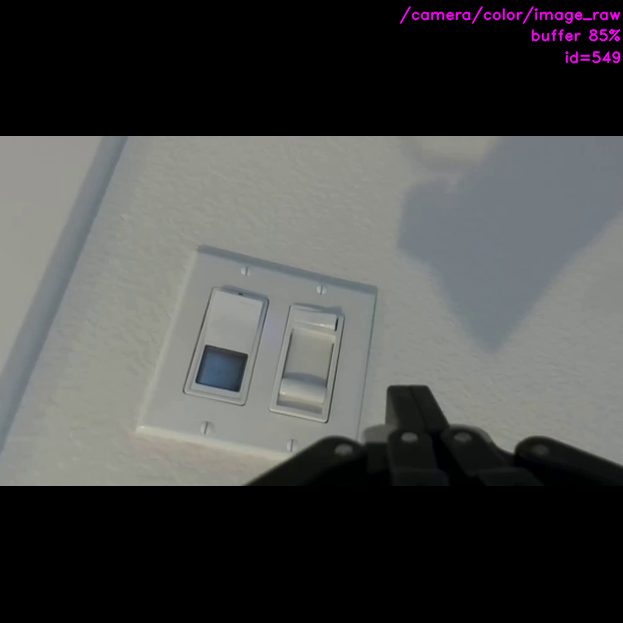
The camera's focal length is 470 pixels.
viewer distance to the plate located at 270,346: 26.7 centimeters
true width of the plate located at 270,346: 11.5 centimeters
